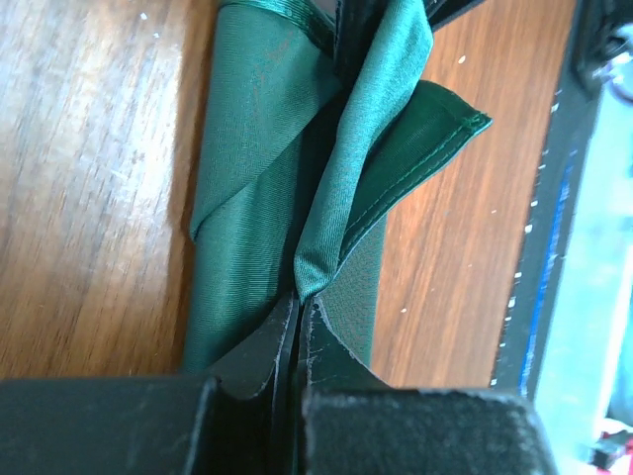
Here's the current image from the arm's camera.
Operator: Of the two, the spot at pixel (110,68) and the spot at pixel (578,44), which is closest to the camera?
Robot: Should be the spot at pixel (110,68).
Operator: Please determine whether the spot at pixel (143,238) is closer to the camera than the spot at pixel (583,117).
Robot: Yes.
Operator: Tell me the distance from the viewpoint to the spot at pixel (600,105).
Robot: Maybe 445 millimeters.
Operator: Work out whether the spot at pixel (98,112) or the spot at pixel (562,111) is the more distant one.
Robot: Probably the spot at pixel (562,111).
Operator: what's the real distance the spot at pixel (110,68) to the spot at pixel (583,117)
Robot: Close to 458 millimeters.
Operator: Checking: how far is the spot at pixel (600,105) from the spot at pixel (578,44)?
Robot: Straight line: 117 millimeters.
